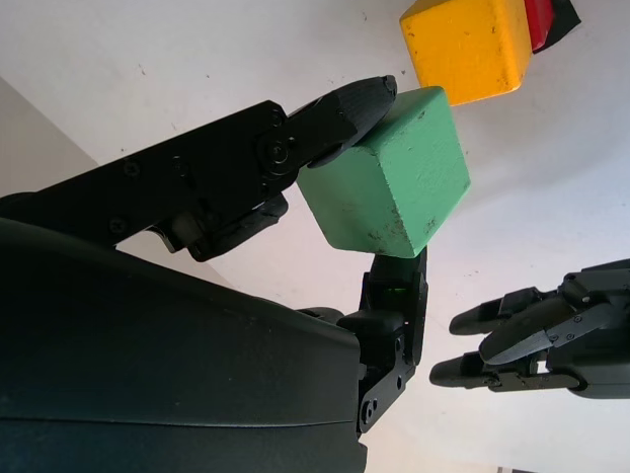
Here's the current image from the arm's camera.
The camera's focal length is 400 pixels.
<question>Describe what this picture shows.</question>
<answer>A black robotic hand holds a green block above a pale surface, with a yellow-orange block and part of something red near the top and another black robotic hand at the right.</answer>
<question>Please compute the straight-line distance between the spot at pixel (261,355) and the yellow block at pixel (466,44). In centimeters, please.</question>
<answer>17.3 centimeters.</answer>
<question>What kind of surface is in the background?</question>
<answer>It is a plain, pale surface with a few small dark specks and marks.</answer>
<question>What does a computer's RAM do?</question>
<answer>It temporarily holds the data and programs that the computer is using.</answer>
<question>What's the camera's distance to the spot at pixel (562,188) in centimeters?</question>
<answer>30.6 centimeters.</answer>
<question>Estimate the camera's range to the yellow block at pixel (466,44). In centimeters, please.</question>
<answer>17.9 centimeters.</answer>
